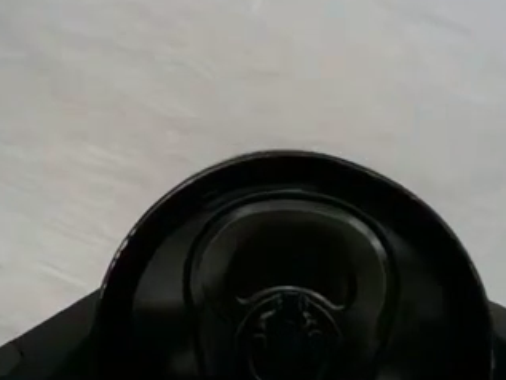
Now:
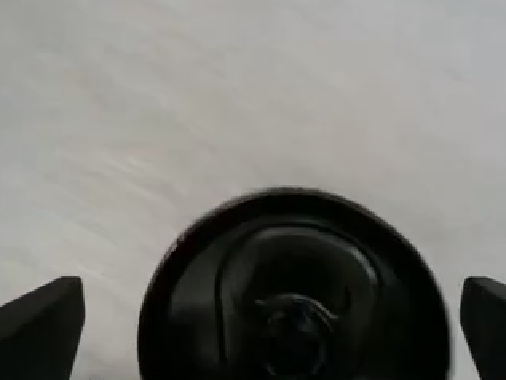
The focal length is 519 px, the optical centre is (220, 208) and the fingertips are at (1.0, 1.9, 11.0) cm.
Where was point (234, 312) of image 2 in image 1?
[211, 315]
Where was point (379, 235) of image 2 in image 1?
[383, 199]
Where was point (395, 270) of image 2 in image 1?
[408, 241]
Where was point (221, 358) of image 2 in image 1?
[201, 373]
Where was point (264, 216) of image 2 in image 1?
[237, 190]
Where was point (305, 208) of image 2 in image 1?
[287, 175]
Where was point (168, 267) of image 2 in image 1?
[123, 263]
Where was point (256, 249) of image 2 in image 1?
[231, 233]
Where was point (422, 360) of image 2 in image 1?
[452, 351]
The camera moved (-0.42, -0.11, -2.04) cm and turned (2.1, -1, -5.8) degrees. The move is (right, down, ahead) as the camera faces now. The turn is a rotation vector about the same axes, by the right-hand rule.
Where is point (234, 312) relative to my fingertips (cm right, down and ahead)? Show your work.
Match in image 1: (211, 315)
Lens distortion: small
Without the rotation = (211, 315) rotated by (-2.1, 1, 5.8) degrees = (208, 334)
Parallax in x = 208 - 234 = -26 px
Pixels from centre = 208 - 220 = -12 px
Depth = (focal length · move right - pixels from centre · move ahead) / parallax = (519 · (-0.42) - (-12) · (-2.04)) / (-26) = (-217.98 - 24.48) / (-26) = -242.46 / (-26) = 9.3 cm
Right of the camera = (x - centre x) · depth / focal length = (234 - 220) · 9.3 / 519 = 0.3 cm
Down from the camera = (y - centre y) · depth / focal length = (312 - 208) · 9.3 / 519 = 1.9 cm
Offset = (right, down, depth) - fingertips = (0.3, 1.9, 9.3) - (1.0, 1.9, 11.0) = (-0.7, 0.0, -1.7) cm
If I closed now, would that point be between the fingertips? yes
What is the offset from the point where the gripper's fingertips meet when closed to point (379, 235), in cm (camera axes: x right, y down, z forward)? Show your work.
Match in image 1: (383, 199)
Lens distortion: small
Without the rotation = (383, 199) rotated by (-2.1, 1, 5.8) degrees = (392, 235)
Parallax in x = 392 - 379 = 13 px
Pixels from centre = 392 - 220 = 172 px
Depth = (focal length · move right - pixels from centre · move ahead) / parallax = (519 · (-0.42) - 172 · (-2.04)) / 13 = (-217.98 - (-350.88)) / 13 = 132.9 / 13 = 10.2 cm
Right of the camera = (x - centre x) · depth / focal length = (379 - 220) · 10.2 / 519 = 3.1 cm
Down from the camera = (y - centre y) · depth / focal length = (235 - 208) · 10.2 / 519 = 0.5 cm
Offset = (right, down, depth) - fingertips = (3.1, 0.5, 10.2) - (1.0, 1.9, 11.0) = (2.1, -1.4, -0.8) cm
If I closed now, would that point be between the fingertips? maybe
